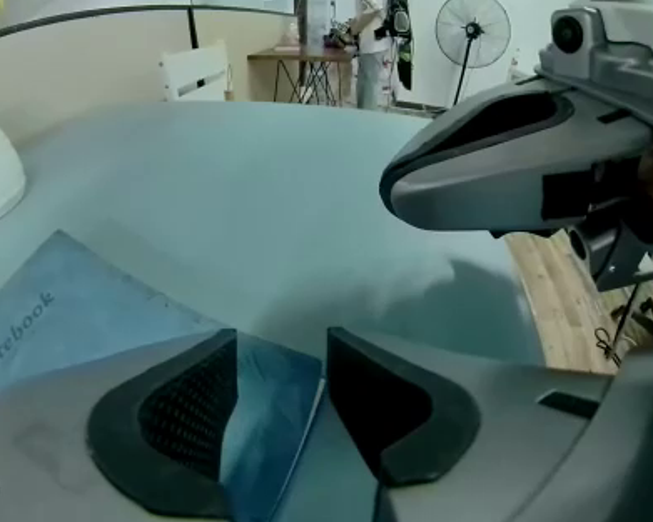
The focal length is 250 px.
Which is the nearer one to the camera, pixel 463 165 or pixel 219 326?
pixel 463 165

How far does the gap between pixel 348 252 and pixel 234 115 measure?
31.4 cm

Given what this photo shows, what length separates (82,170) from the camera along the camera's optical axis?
0.205m

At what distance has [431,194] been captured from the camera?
0.295 feet

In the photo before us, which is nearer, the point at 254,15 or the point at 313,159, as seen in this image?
the point at 313,159

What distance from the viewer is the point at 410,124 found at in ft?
1.143

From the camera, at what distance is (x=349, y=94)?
2.242 m

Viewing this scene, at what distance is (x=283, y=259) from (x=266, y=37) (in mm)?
1832

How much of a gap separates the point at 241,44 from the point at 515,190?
4.998 feet

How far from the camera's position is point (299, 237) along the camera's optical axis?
0.573ft

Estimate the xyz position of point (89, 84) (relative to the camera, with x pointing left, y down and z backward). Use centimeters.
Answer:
(59.6, -42.7, -36.0)

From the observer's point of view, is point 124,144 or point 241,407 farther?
point 124,144

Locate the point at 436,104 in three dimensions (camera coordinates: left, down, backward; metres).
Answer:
(-1.392, -1.795, -2.578)

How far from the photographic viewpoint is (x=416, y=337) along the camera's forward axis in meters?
0.135

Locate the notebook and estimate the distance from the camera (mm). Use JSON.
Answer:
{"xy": [60, 324], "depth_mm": 97}

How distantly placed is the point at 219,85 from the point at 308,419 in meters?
0.977

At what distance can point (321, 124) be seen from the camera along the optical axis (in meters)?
0.324

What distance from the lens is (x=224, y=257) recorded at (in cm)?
15.6
